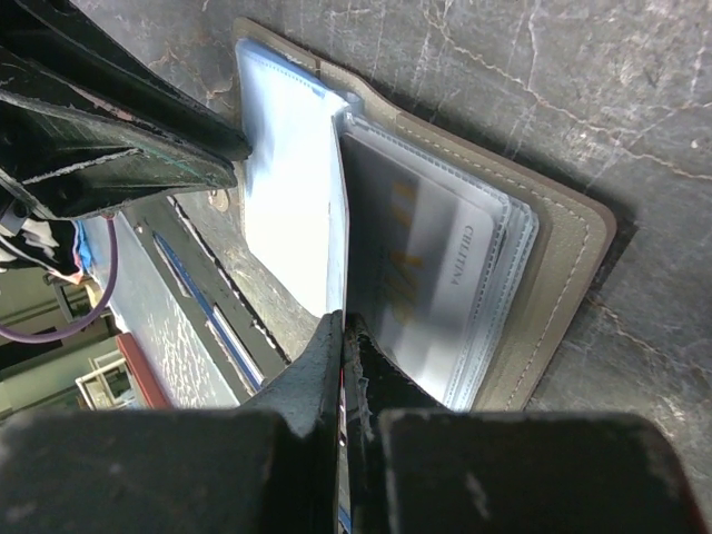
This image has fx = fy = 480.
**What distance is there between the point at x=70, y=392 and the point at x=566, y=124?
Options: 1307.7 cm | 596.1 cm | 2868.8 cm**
596.1 cm

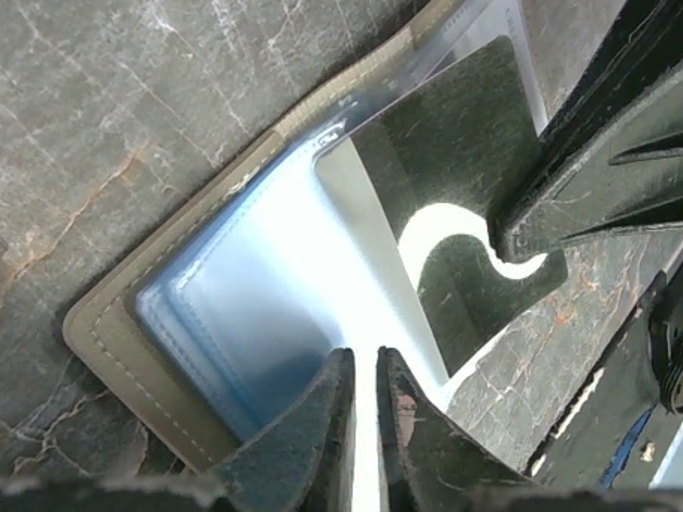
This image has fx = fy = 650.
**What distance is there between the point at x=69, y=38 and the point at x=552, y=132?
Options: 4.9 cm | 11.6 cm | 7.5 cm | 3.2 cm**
11.6 cm

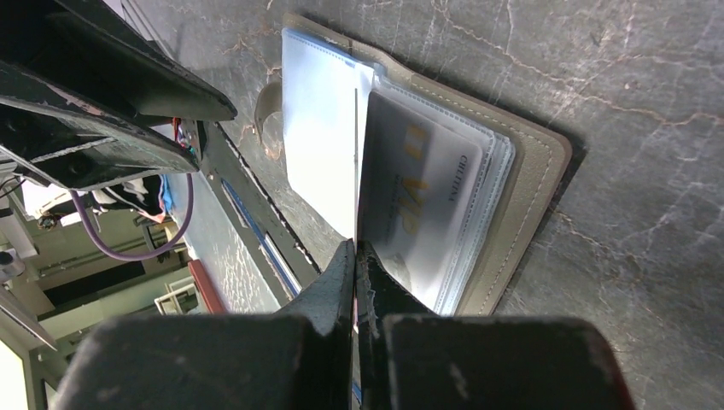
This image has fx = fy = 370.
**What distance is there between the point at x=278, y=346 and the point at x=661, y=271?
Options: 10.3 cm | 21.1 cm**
10.3 cm

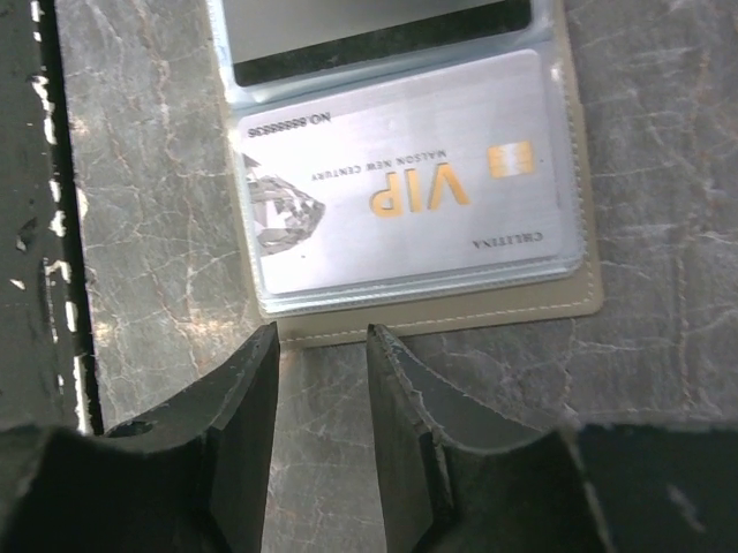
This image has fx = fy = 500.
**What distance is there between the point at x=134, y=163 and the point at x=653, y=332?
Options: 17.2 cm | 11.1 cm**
17.2 cm

